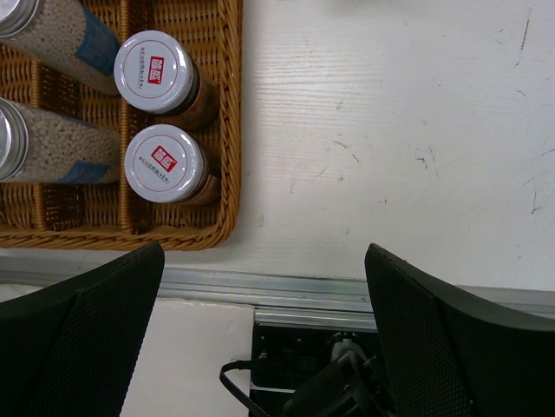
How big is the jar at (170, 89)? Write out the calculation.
Physical span ≈ 10.1 cm
Opposite edges: (124, 43), (205, 124)
Span in pixels = √((205 - 124)² + (124 - 43)²) = 115 px
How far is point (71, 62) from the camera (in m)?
0.278
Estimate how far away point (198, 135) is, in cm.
36.0
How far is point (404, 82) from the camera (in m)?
0.345
